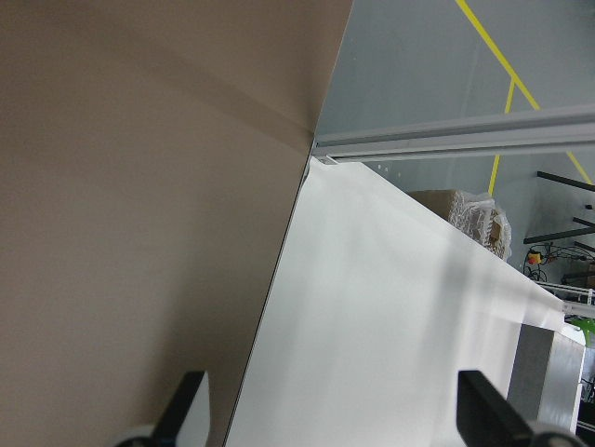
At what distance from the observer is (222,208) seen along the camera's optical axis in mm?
499

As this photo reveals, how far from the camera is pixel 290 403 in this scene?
0.59m

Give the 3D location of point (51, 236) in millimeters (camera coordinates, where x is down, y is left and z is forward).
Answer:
(13, 221, 385)

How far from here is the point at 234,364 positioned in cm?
52.6

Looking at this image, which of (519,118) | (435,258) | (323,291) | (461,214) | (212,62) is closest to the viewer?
(519,118)

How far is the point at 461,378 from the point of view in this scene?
0.14 m

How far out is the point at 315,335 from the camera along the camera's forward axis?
617 millimetres

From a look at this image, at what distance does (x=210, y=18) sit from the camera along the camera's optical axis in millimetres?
474

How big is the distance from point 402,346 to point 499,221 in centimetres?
123.7

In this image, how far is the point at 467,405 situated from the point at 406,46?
6.649ft

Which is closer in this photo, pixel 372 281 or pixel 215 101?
pixel 215 101

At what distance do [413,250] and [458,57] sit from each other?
182.6 cm

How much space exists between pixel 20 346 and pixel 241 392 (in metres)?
0.26

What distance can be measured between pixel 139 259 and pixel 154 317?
6.5cm

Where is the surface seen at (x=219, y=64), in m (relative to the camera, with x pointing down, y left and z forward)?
(-0.177, 0.089, 0.485)

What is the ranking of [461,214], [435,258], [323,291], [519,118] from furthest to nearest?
[461,214], [435,258], [323,291], [519,118]

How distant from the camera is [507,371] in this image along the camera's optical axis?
106.8 centimetres

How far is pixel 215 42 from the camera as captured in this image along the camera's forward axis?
47.9 centimetres

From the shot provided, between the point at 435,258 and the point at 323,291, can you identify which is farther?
the point at 435,258

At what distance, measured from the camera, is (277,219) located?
1.817 ft

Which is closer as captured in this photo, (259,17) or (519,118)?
(519,118)

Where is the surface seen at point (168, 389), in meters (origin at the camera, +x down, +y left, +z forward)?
(0.183, 0.142, 0.469)

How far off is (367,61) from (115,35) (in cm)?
148.5
